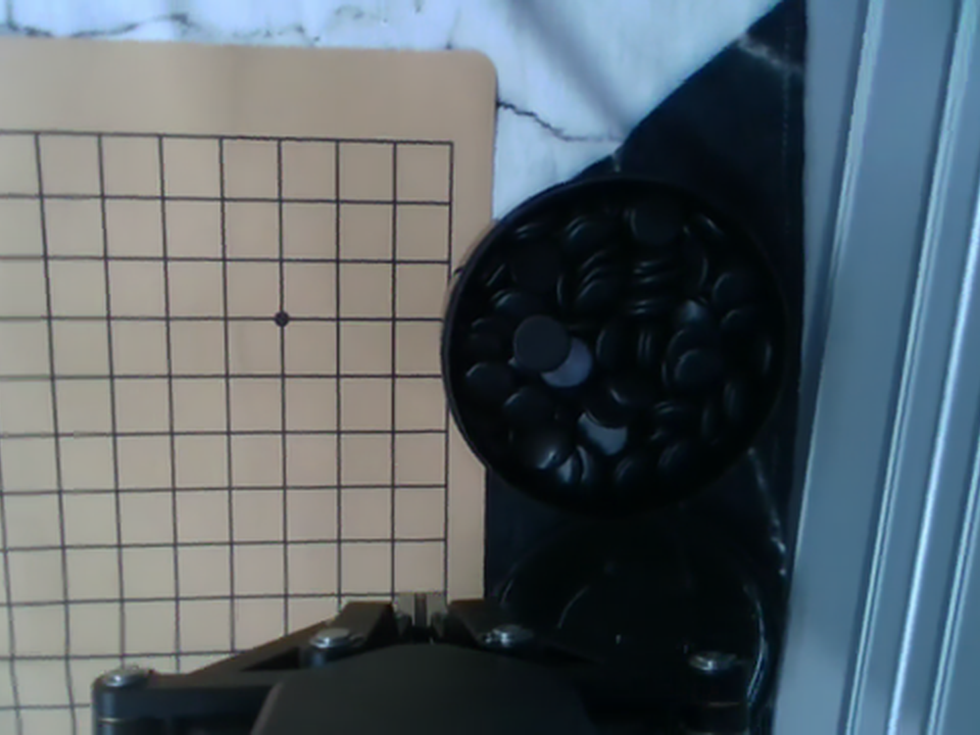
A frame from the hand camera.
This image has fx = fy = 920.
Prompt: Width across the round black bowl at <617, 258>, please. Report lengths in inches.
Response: 5.1

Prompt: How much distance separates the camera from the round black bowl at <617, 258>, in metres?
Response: 0.338

